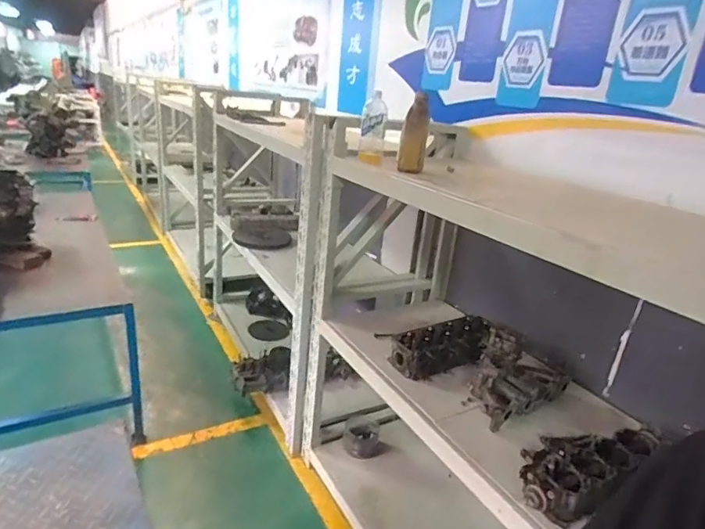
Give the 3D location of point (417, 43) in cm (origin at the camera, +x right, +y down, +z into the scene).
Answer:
(27.1, -92.4, 196.7)

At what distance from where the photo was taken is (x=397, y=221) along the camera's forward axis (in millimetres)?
1920

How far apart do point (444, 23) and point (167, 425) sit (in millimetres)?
2097

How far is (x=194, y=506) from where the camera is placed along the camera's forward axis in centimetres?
183.4

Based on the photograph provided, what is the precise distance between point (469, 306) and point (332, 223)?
64.6 centimetres

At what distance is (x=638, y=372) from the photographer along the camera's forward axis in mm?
1363

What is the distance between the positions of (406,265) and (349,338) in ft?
1.999

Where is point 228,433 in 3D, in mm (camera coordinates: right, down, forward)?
(-595, 810, 2250)

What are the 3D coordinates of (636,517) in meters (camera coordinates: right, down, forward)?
(0.115, 0.103, 0.191)

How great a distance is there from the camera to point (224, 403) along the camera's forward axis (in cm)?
263.8

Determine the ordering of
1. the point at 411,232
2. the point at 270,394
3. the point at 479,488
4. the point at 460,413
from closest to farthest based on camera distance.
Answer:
the point at 479,488
the point at 460,413
the point at 411,232
the point at 270,394

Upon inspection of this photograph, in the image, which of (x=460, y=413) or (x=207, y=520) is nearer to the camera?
(x=460, y=413)

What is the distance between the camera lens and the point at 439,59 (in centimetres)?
188.8

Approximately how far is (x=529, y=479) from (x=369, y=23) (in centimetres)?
204.0

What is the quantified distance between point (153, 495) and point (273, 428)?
57.8 cm

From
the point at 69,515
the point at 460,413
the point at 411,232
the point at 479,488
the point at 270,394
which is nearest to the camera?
the point at 69,515

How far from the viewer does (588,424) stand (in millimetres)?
1376

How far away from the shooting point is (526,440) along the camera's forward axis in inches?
49.51

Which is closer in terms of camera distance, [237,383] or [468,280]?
[468,280]

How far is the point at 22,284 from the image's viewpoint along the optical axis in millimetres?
1962

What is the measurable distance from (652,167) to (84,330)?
259.3 centimetres

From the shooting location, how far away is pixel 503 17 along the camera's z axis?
1.424 meters
